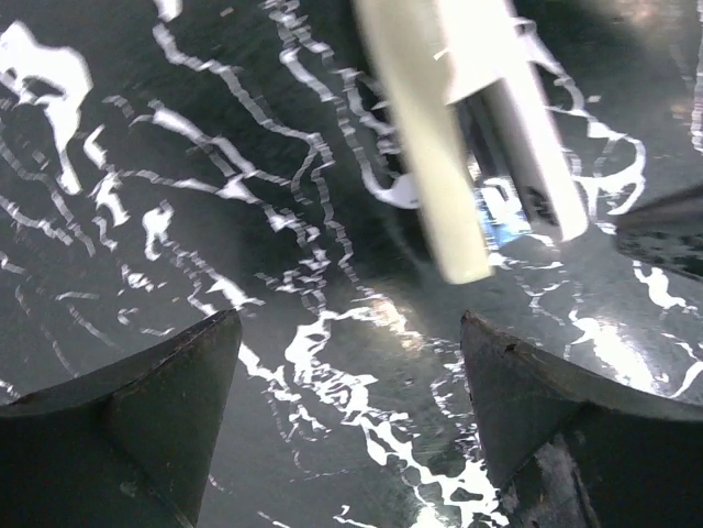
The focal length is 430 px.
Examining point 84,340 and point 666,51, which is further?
point 84,340

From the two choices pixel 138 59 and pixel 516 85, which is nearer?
pixel 516 85

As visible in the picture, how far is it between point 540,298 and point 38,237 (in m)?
0.207

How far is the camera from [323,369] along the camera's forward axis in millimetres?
191

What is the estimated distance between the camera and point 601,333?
7.47 inches

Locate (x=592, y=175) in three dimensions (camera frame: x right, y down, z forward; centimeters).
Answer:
(9.4, -3.6, 16.6)

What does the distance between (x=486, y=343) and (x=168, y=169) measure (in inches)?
5.05

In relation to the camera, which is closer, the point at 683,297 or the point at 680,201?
the point at 680,201

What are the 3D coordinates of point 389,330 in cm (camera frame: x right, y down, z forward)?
(1.6, 2.7, 18.6)

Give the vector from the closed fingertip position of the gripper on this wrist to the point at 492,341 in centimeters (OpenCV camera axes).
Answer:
(4.0, 0.1, -3.3)

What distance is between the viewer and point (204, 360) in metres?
0.117

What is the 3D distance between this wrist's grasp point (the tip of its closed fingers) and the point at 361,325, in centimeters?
3.6

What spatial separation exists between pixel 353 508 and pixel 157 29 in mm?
229

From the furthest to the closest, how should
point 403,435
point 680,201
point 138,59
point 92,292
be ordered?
1. point 403,435
2. point 92,292
3. point 138,59
4. point 680,201

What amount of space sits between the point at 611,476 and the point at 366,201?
12.3 cm

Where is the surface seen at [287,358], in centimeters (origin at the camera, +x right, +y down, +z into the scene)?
(-2.9, 4.0, 18.9)

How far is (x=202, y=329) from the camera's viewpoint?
0.123 meters

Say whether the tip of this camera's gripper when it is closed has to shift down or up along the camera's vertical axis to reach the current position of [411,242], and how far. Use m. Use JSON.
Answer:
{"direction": "up", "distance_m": 0.030}

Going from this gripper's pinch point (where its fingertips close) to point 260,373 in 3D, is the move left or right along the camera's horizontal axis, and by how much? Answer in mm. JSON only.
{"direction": "left", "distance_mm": 39}

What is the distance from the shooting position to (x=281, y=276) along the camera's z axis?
176 mm

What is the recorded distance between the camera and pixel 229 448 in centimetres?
20.4

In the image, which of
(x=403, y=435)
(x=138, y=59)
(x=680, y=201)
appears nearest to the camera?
(x=680, y=201)

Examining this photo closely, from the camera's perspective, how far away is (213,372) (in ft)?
0.407

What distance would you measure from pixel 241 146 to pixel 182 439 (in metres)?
0.103

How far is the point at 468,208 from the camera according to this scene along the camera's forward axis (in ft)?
0.458

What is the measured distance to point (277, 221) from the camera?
6.63 inches
